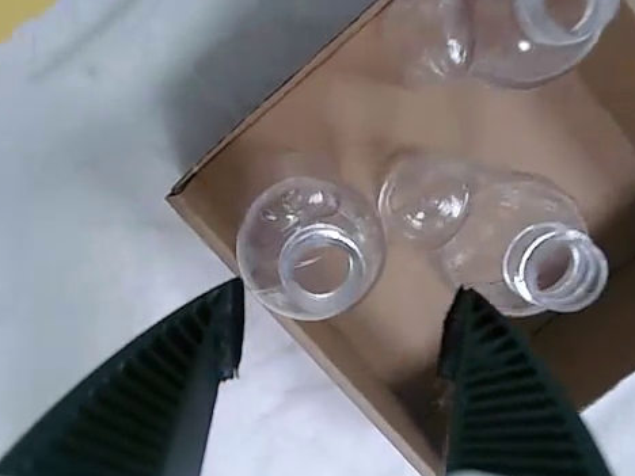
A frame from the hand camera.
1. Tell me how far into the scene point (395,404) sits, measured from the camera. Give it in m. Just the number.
0.26
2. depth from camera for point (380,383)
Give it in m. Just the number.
0.27
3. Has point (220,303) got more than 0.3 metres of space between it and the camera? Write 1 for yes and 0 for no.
0
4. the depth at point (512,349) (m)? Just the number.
0.11
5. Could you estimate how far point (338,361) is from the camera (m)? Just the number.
0.22
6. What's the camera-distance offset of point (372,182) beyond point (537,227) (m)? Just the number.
0.10
